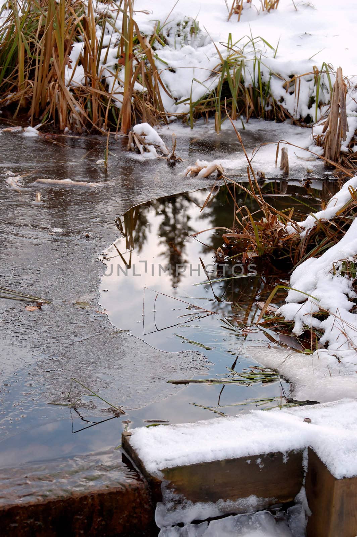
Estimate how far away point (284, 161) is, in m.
4.36
